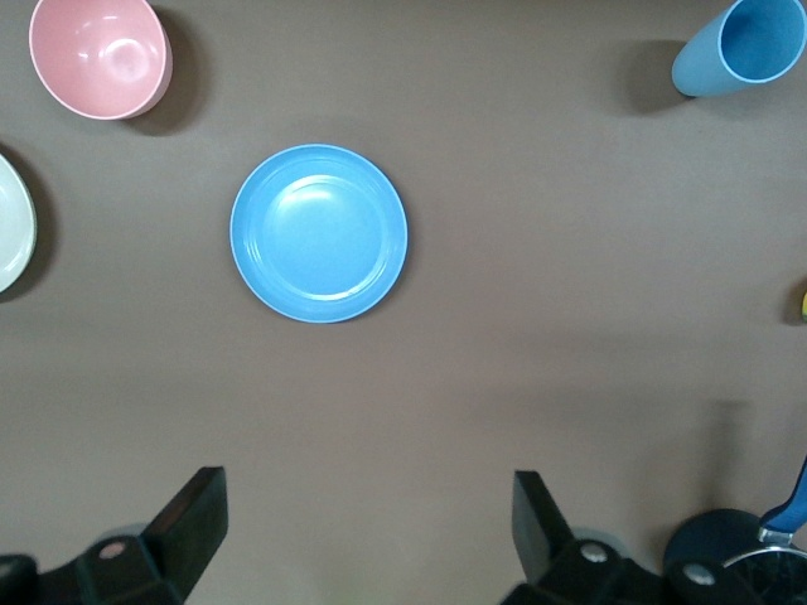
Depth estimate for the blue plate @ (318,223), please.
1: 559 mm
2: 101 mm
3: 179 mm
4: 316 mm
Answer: 1: 559 mm
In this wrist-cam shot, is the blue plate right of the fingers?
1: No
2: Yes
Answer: 1: No
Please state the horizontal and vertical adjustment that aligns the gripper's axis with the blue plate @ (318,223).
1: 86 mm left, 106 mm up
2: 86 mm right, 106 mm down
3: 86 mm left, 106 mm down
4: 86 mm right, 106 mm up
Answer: 1: 86 mm left, 106 mm up
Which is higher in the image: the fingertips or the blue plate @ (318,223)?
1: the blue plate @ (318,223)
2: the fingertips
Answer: 1: the blue plate @ (318,223)
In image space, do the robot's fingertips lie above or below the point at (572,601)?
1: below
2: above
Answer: 2: above
